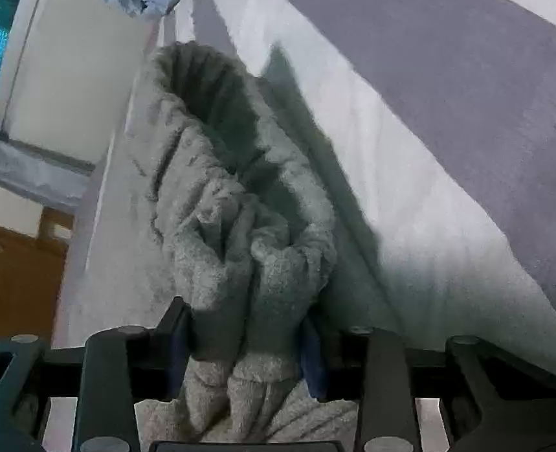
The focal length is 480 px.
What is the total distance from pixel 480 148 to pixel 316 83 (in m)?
0.10

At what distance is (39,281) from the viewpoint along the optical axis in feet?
6.86

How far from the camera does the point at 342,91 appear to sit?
17.2 cm

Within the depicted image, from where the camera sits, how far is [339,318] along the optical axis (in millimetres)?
121

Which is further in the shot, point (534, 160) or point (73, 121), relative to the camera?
point (73, 121)

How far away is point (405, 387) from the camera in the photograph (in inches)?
2.97

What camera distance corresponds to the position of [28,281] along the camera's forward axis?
6.831 ft

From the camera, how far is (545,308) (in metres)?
0.08

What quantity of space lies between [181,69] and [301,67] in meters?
0.05

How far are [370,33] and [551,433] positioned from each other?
0.476ft

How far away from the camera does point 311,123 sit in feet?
0.60

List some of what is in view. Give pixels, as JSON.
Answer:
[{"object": "pants", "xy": [228, 186]}]

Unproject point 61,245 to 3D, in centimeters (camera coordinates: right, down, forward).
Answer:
(-96.7, 9.8, 201.9)

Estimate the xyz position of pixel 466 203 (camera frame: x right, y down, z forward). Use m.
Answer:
(0.044, -0.005, 0.107)

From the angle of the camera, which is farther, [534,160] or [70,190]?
[70,190]

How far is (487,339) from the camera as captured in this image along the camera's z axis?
0.298 ft

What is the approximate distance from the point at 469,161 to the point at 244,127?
0.09m
